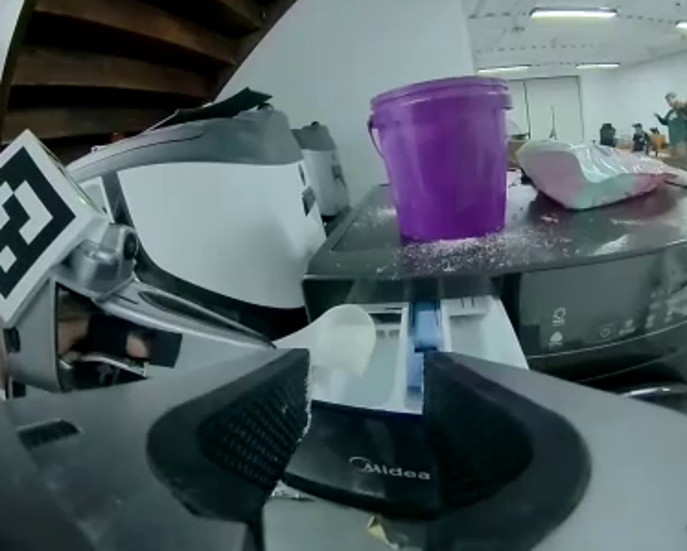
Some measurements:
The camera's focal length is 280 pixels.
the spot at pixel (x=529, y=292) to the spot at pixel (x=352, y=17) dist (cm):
170
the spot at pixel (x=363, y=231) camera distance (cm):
37
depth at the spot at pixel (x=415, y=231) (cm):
31
